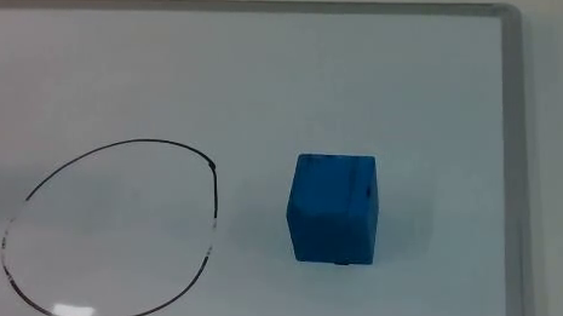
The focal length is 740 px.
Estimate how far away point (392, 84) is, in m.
0.580
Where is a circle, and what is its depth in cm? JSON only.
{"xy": [107, 243], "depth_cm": 49.0}
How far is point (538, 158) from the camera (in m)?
0.529
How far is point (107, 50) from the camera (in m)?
0.626
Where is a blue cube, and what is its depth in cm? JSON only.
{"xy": [332, 210], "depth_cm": 43.2}
